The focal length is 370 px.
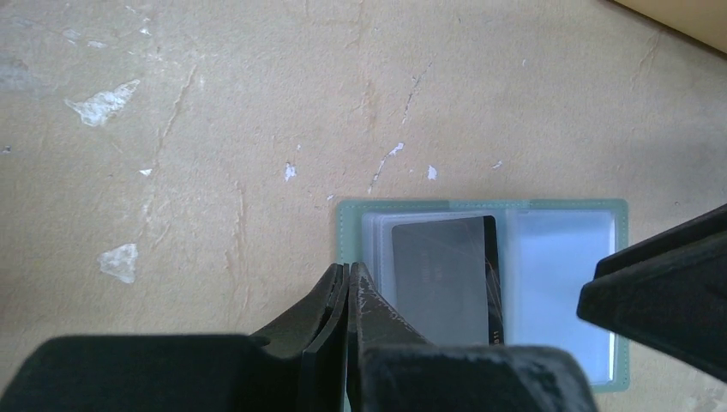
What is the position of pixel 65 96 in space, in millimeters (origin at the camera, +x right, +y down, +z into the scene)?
(-133, -50, 160)

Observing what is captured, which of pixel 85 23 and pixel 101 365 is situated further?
pixel 85 23

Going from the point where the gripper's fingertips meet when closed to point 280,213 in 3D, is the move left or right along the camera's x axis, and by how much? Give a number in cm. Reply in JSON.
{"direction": "left", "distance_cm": 3.4}

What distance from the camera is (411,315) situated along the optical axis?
17.0 centimetres

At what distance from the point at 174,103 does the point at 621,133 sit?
0.782 feet

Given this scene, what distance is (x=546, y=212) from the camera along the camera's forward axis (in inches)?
7.80

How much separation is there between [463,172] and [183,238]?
5.51 inches

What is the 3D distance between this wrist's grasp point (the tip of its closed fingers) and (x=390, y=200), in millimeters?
50

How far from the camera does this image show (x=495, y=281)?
0.180 meters

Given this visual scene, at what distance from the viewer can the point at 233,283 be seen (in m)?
0.171

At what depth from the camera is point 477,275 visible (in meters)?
0.177

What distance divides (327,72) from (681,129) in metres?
0.210

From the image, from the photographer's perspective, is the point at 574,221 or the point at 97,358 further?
the point at 574,221

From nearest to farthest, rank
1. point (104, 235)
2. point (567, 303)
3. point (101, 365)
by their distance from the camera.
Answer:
point (101, 365) < point (104, 235) < point (567, 303)

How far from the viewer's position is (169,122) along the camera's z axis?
0.548ft

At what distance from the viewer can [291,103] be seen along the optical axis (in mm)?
177

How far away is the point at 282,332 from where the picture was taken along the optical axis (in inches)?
3.03

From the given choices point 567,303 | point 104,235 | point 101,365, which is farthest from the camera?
point 567,303

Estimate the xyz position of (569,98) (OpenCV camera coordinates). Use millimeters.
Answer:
(112, -62, 204)

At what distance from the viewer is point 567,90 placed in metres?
0.204

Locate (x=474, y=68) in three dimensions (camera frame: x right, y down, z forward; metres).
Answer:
(0.056, -0.075, 0.194)

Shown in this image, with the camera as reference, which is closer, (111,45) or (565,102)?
(111,45)

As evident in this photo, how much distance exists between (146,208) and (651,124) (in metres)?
0.274

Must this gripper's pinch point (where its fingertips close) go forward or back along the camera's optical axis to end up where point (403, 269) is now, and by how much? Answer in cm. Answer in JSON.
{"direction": "forward", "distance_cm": 2.1}

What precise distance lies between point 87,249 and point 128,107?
0.214ft

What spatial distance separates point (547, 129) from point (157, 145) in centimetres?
19.8

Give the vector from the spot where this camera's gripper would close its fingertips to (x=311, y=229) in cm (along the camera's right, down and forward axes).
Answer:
(-2.0, -1.5, 2.9)
